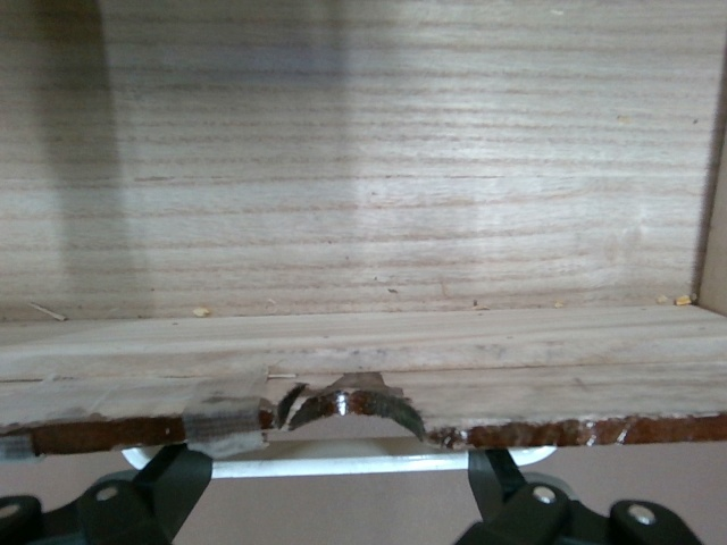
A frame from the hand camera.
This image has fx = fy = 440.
Looking at this photo, what's the depth of the white handle at (341, 457), in mm?
=> 185 mm
How much is the distance from the spot at (356, 358) to the white handle at (341, 457), in mm?
=> 59 mm
In this picture, how far from the camera is the spot at (674, 303), in mm?
=> 222 mm
Which one is deeper in the image, the spot at (500, 201) or the spot at (356, 358)?
=> the spot at (500, 201)
From where the camera stands, is the spot at (78, 85) or the spot at (148, 477) closer?
=> the spot at (148, 477)
Compute the depth of the spot at (278, 501) in camera coordinates. Measure in mm.
=> 322 mm
Tell me if the spot at (301, 270) is nearer to the camera than 280 mm.
=> yes
